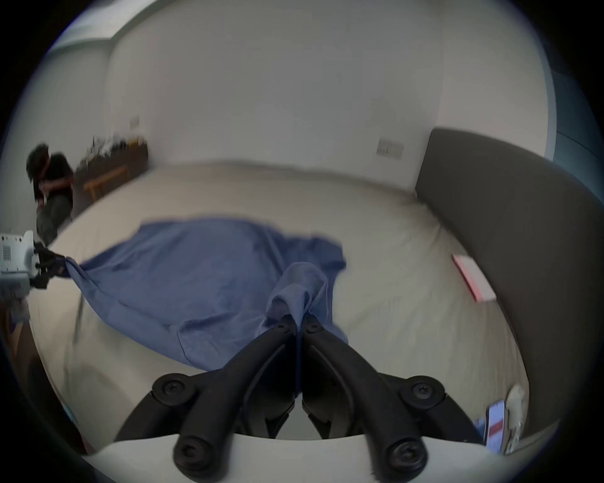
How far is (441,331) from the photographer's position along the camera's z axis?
0.900 feet

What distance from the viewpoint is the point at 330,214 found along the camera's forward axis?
0.610 metres

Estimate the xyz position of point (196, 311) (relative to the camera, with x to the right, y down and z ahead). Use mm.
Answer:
(-179, 117, 254)

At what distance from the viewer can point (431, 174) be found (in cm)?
87.4

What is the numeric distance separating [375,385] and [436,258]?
0.595 metres

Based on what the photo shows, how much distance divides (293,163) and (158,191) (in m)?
0.850

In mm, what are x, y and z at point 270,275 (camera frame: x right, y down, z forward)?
(-63, 66, 346)

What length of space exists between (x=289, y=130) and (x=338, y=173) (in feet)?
1.392

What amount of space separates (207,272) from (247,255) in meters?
0.093

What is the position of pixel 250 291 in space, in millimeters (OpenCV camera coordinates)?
(-95, 90, 309)

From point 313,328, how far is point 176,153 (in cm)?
171.9

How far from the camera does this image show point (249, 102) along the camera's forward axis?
35.54 inches

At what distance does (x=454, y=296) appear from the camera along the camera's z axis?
351mm

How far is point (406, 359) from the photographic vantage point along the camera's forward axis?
23.5 centimetres

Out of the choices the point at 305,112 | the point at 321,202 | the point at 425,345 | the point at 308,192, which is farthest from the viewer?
the point at 305,112

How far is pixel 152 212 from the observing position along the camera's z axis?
1.718 feet

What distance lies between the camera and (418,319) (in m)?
0.302

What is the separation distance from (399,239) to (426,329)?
0.322 m

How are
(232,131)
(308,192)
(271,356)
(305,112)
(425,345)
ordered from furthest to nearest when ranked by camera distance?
(232,131), (305,112), (308,192), (425,345), (271,356)

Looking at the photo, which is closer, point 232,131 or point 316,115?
point 316,115

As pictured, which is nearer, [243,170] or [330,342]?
[330,342]

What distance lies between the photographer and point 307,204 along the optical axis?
65.8cm

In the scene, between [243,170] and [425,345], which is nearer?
[425,345]
